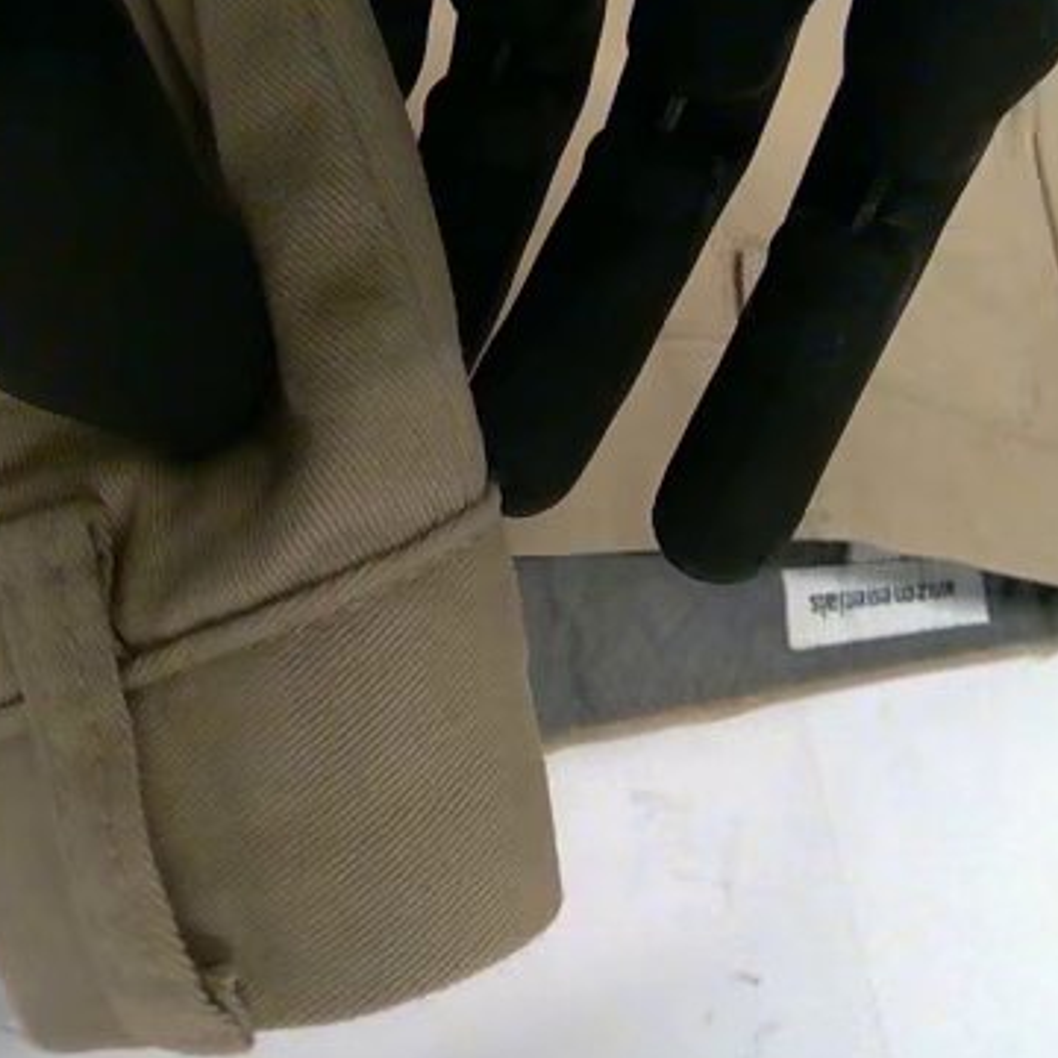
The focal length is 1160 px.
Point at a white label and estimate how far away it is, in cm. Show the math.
Position in the image: (883, 601)
Opposite edges: (880, 562), (889, 638)
Apparent size = sqrt((889 - 880)**2 + (638 - 562)**2) = 77 px
Real size ~ 1.7 cm
Depth = focal length * real size / apparent size = 1160 * 1.7 / 77 = 25.6 cm
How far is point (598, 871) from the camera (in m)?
0.214
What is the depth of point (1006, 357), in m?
0.288
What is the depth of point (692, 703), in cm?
22.9
